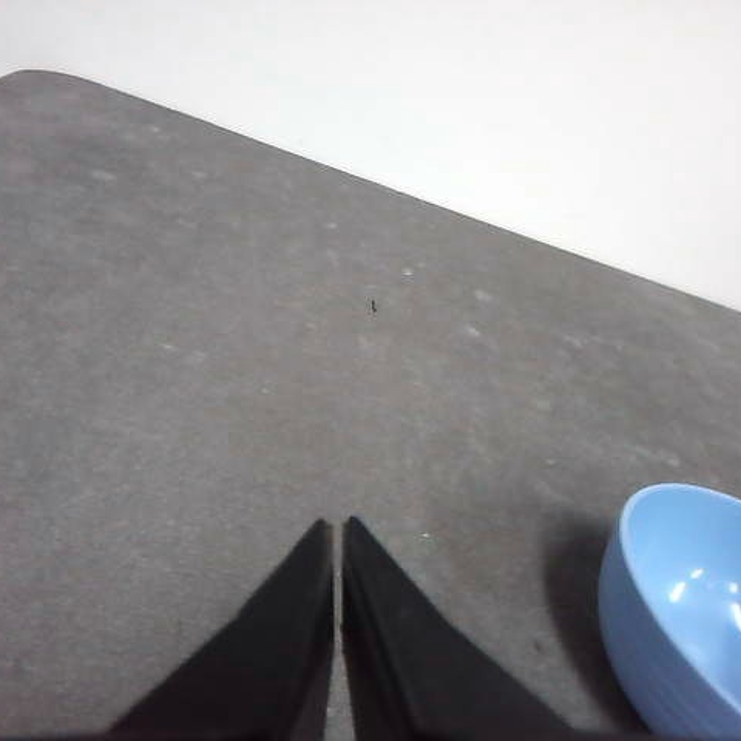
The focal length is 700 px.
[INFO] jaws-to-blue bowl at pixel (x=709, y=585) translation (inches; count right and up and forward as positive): [6.5, -5.1, 6.2]
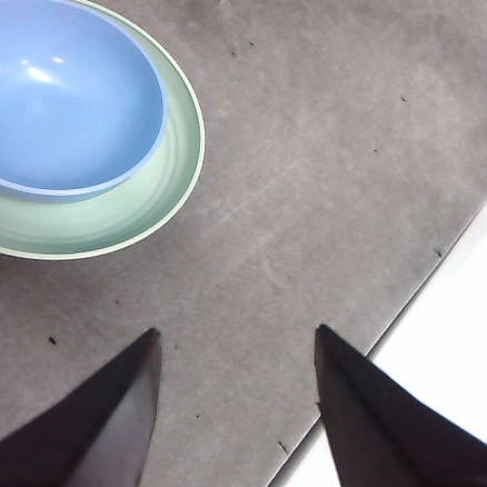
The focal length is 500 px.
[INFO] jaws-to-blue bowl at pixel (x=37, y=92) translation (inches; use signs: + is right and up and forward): [-5.5, 1.3, 9.8]
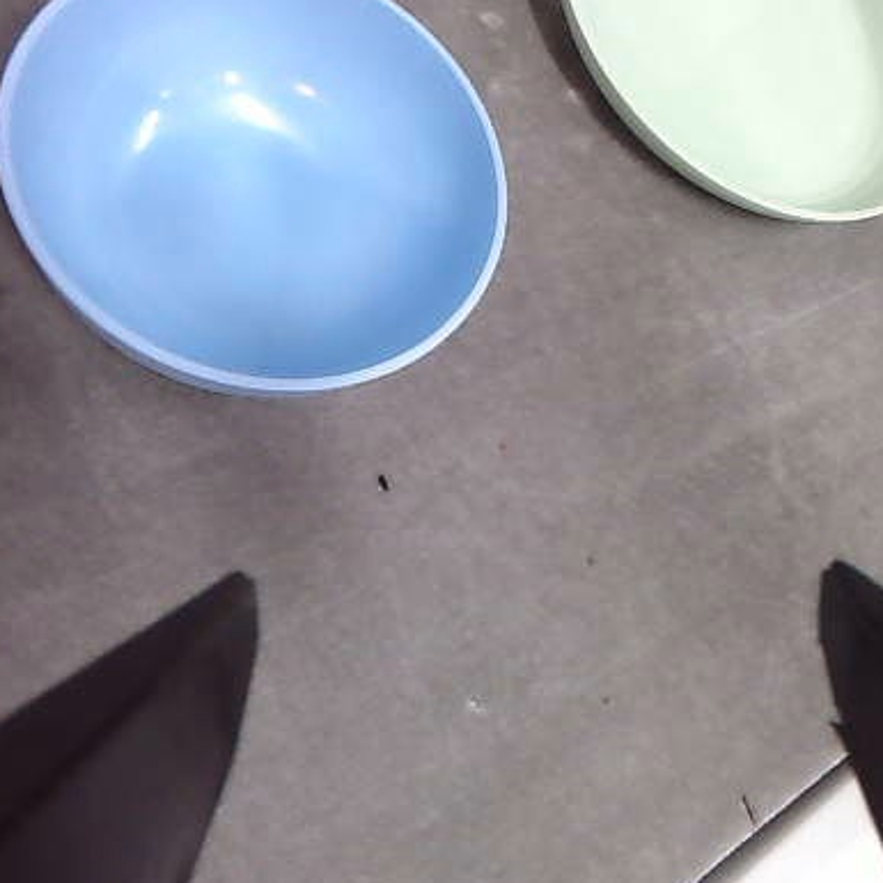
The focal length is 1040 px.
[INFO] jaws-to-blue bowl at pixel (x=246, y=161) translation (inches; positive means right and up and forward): [-3.8, 0.4, 9.1]
